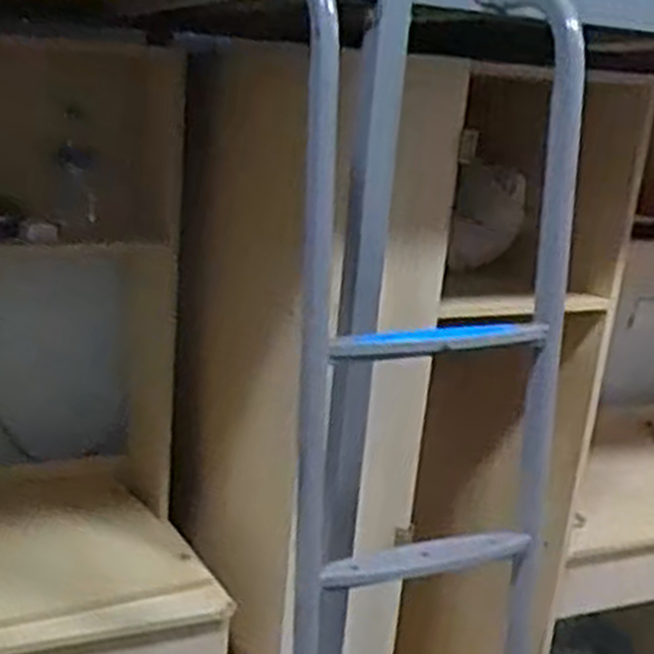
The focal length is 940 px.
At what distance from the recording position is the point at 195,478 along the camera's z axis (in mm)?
1767

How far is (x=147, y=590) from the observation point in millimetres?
1504

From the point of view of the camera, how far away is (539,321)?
45.16 inches

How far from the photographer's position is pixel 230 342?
5.703ft

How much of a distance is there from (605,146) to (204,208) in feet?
2.234

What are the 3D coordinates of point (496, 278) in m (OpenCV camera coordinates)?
(0.334, -0.092, 1.936)

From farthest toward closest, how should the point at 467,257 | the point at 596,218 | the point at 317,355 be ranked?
the point at 467,257
the point at 596,218
the point at 317,355

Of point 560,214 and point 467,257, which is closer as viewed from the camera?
point 560,214

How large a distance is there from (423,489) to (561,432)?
30.9 cm

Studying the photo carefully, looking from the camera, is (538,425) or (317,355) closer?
(317,355)

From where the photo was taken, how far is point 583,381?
1.749m

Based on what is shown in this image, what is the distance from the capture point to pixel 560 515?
69.58 inches

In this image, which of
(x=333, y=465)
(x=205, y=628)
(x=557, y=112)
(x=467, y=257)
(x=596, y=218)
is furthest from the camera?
(x=467, y=257)

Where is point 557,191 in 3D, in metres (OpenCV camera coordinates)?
(0.259, -0.150, 1.117)

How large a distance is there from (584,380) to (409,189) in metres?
0.573

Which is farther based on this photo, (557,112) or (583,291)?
(583,291)

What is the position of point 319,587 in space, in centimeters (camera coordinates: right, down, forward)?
(-0.9, 29.5, 104.0)

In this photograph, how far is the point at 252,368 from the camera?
1.737 meters

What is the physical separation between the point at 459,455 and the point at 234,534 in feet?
1.540

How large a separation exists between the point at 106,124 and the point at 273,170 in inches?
15.30

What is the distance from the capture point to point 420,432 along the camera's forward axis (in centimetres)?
160.3

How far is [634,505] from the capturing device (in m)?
2.445

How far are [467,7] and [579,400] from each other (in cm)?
82.6
